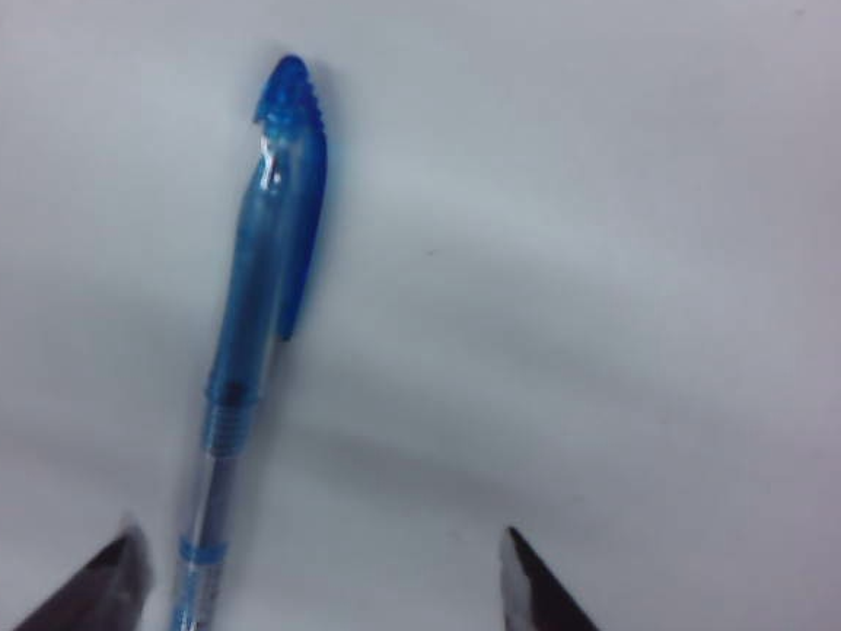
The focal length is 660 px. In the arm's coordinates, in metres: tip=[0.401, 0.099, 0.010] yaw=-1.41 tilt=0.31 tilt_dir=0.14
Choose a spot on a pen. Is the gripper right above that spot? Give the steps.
Pen: pixel (279, 212)
Spot straight below the gripper: (344, 394)
Offset right in the image ~ -0.012 m
Offset up in the image ~ 0.043 m
Image right, in the arm's axes = (cos(yaw), sin(yaw)) = (cos(-1.41), sin(-1.41)) = (0.160, -0.987)
Image up, in the arm's axes = (-sin(yaw), cos(yaw)) = (0.987, 0.160)
Move = offset right * image right + offset up * image up = -0.012 * (0.160, -0.987) + 0.043 * (0.987, 0.160) = (0.041, 0.019) m
Goal = tip + move = (0.401, 0.099) + (0.041, 0.019) = (0.442, 0.118) m
Distance to move = sqrt(0.041**2 + 0.019**2) = 0.045 m
Lined up (within 0.02 m)? 0.045 >= 0.02, so no
